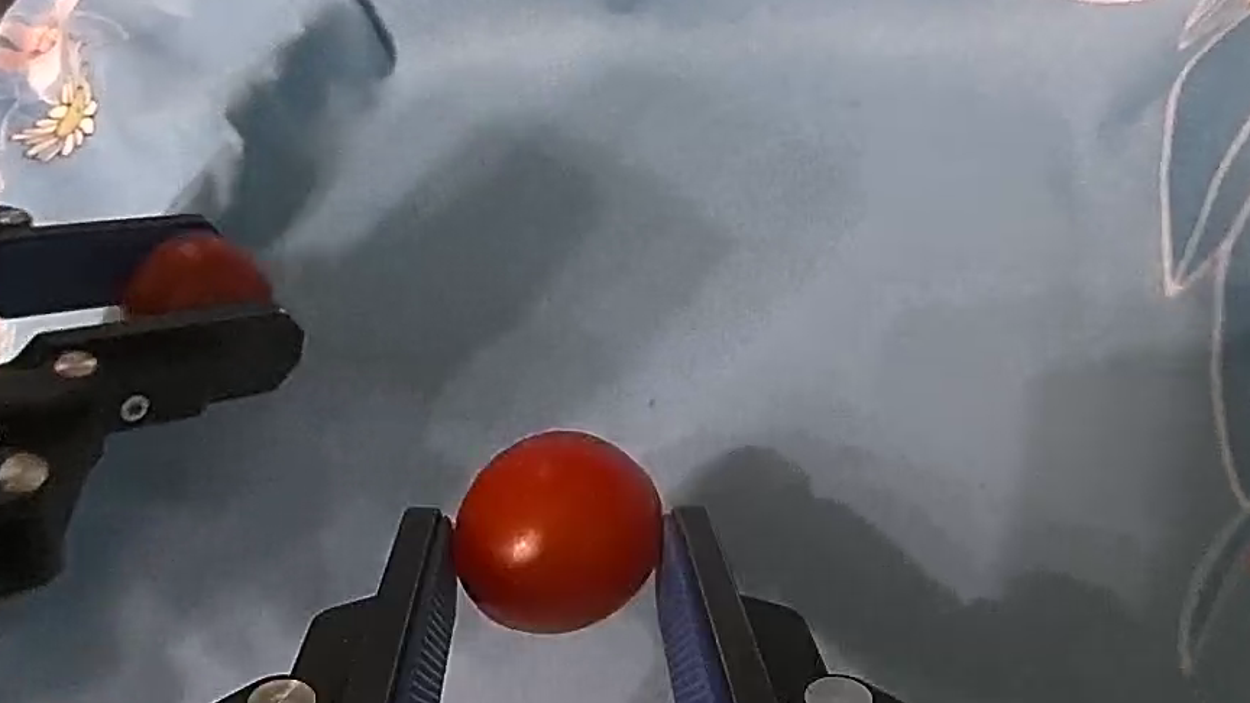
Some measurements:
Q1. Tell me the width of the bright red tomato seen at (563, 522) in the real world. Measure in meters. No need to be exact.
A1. Approximately 0.03 m.

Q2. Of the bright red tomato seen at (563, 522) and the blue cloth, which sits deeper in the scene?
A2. the blue cloth

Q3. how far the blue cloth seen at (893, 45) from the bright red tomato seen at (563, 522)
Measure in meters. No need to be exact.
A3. Close to 0.15 m.

